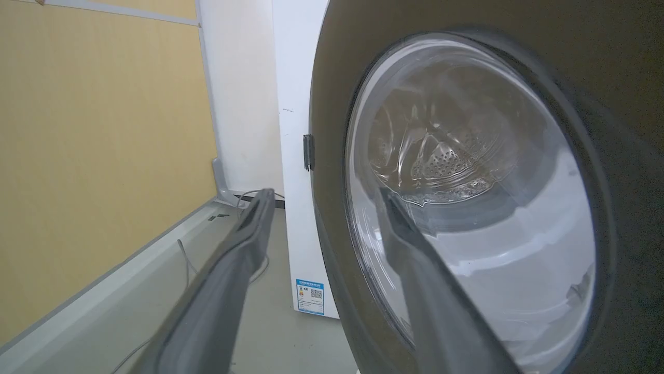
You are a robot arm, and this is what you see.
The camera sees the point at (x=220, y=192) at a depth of 113.8 centimeters.
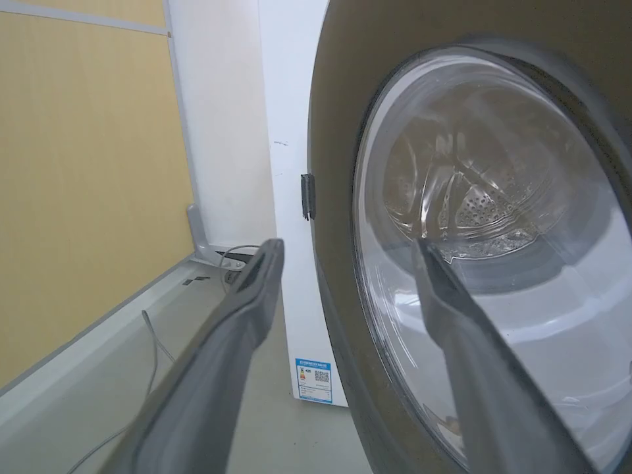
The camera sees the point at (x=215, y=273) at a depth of 119.5 centimeters.
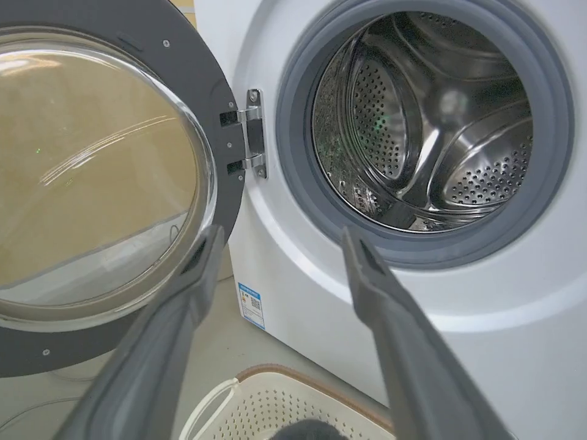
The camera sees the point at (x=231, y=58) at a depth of 42.7 centimeters.
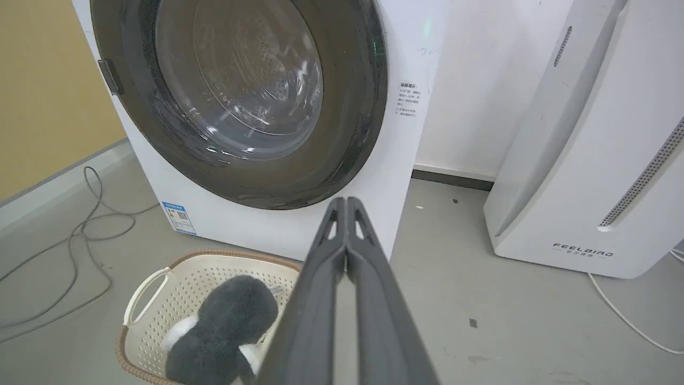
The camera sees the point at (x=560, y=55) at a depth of 53.9 centimeters.
